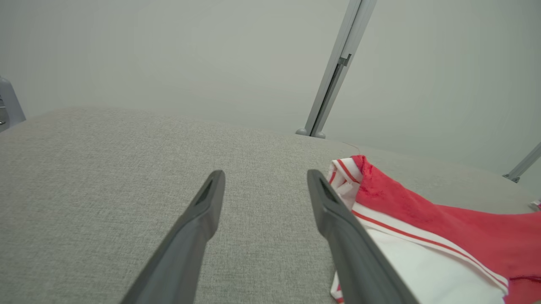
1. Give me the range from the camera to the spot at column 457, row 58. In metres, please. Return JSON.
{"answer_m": 0.622}
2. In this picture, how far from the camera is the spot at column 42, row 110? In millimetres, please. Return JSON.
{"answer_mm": 625}
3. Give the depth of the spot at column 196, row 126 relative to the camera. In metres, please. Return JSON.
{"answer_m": 0.348}
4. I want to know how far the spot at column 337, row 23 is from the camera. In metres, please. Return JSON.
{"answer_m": 0.555}
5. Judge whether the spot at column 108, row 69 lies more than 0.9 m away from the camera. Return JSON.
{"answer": false}
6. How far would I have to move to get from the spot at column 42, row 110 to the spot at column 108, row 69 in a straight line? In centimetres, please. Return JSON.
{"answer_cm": 29.0}
